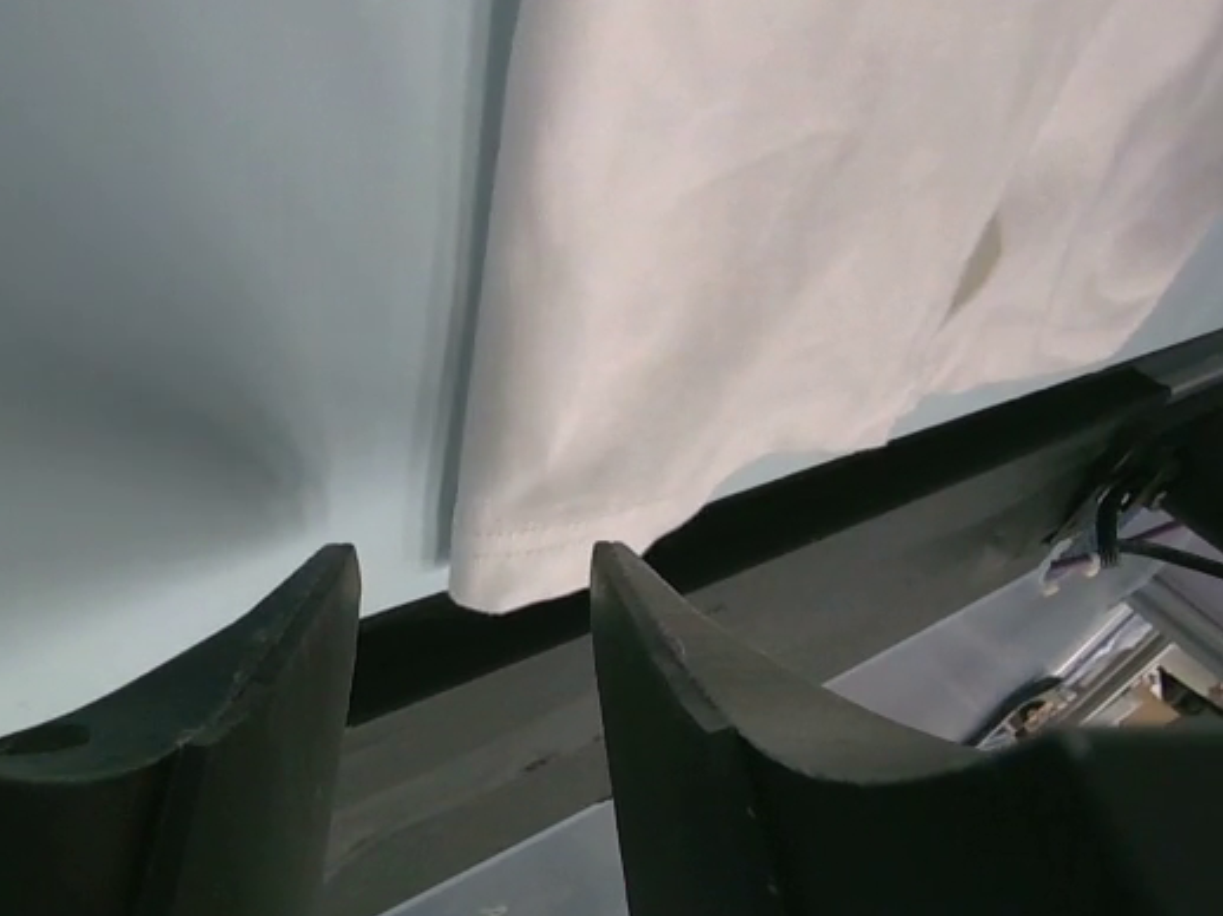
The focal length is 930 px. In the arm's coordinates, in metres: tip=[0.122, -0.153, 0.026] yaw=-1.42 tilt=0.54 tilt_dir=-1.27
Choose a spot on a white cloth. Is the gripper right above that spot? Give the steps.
White cloth: at (789, 90)
Spot straight below the gripper: (422, 482)
Gap right in the picture ≈ 0.060 m
Gap up in the picture ≈ 0.057 m
Picture right, in the arm's axes = (cos(yaw), sin(yaw)) = (cos(-1.42), sin(-1.42)) = (0.150, -0.989)
Picture up, in the arm's axes = (-sin(yaw), cos(yaw)) = (0.989, 0.150)
Move = gap right × picture right + gap up × picture up = 0.060 × (0.150, -0.989) + 0.057 × (0.989, 0.150) = (0.065, -0.051) m
Target = tip + move = (0.122, -0.153) + (0.065, -0.051) = (0.187, -0.204) m
Length of the move = √(0.065² + (-0.051)²) = 0.083 m
Lined up (within 0.02 m)? 0.083 ≥ 0.02, so no
